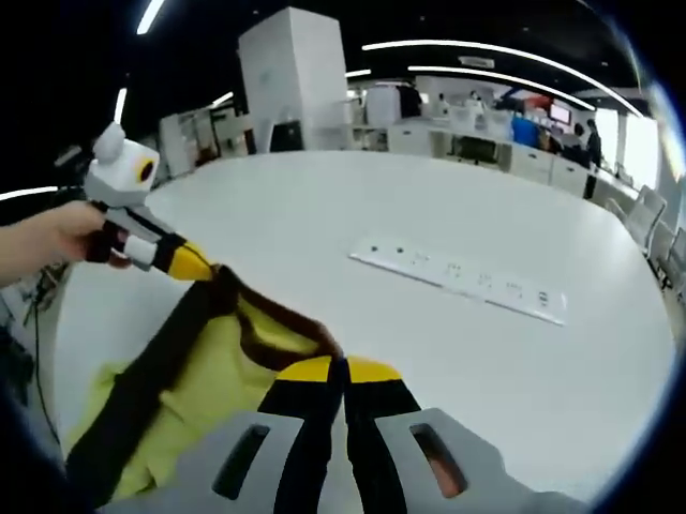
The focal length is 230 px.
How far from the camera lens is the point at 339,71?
93.47 inches

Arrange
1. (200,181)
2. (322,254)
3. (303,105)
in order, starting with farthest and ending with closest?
(303,105) > (200,181) > (322,254)

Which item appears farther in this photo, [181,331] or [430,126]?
[430,126]

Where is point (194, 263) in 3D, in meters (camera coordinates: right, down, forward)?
(-0.136, 0.006, 0.183)

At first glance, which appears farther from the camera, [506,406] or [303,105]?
[303,105]

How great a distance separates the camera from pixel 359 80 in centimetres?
546.2

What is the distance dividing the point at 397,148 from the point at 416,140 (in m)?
0.207

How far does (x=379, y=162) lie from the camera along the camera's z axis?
678mm

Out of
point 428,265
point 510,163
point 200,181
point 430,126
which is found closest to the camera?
point 428,265

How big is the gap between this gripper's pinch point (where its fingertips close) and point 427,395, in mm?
76

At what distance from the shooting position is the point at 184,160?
5168mm

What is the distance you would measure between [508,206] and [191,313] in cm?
56.1

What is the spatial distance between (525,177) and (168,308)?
7.320 feet

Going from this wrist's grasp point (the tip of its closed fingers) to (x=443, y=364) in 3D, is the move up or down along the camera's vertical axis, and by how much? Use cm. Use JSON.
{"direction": "down", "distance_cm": 3.3}

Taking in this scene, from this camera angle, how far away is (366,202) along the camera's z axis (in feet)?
1.405

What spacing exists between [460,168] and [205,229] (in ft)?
2.339

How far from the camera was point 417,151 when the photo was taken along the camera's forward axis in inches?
73.30

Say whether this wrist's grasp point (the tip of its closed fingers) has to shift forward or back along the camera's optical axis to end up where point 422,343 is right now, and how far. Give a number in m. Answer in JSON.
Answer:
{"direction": "forward", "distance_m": 0.053}

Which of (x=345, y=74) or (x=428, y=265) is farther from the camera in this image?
(x=345, y=74)

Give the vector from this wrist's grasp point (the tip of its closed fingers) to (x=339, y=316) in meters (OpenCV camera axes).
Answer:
(-0.011, 0.002, 0.091)

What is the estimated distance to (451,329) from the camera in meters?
0.187

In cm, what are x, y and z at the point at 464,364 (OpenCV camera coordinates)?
(10.6, 9.0, 15.5)

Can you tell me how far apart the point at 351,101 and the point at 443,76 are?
19.191 feet

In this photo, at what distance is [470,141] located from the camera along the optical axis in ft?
7.434

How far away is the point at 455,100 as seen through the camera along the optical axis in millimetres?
5175

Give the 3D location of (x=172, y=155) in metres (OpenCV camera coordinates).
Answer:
(-4.798, -2.940, 4.751)

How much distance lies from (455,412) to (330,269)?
209 mm
